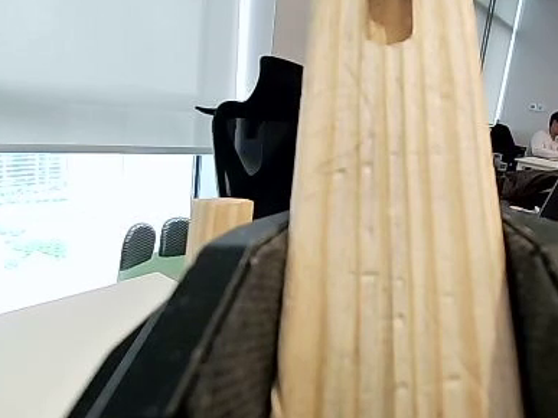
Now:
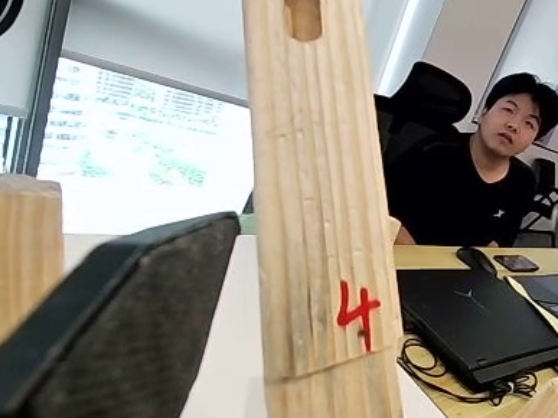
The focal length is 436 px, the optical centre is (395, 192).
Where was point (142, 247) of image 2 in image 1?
on the gripper
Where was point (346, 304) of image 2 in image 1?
moved
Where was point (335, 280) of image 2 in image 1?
moved
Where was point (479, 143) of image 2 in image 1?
hidden
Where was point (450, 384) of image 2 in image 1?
hidden
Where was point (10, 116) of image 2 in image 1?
out of view
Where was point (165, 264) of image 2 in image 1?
on the gripper
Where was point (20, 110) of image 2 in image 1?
out of view
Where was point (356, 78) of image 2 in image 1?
moved
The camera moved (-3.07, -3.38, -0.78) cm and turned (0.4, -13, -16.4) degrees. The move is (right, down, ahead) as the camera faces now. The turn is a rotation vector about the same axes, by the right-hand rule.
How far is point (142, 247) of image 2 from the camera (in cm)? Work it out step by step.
Same point in image 1: it moves with the camera, so can't triangulate
Depth by eye ≈ 6.8 cm
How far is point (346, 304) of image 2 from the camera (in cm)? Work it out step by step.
Same point in image 1: it moved, so can't triangulate
Depth by eye ≈ 10.8 cm
